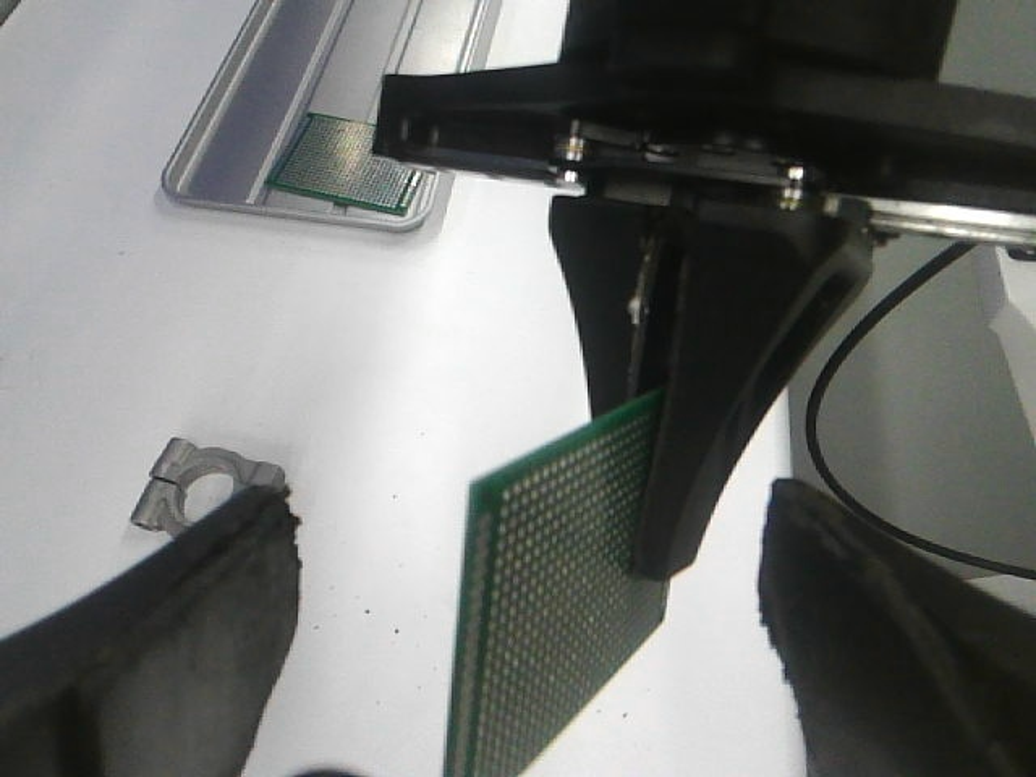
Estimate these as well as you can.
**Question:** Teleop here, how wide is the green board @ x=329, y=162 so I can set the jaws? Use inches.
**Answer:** 3.0 inches

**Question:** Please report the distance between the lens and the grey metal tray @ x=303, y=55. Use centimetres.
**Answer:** 48.9 centimetres

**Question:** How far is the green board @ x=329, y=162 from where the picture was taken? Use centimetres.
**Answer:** 44.0 centimetres

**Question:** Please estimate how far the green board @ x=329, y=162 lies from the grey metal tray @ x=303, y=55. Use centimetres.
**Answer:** 9.5 centimetres

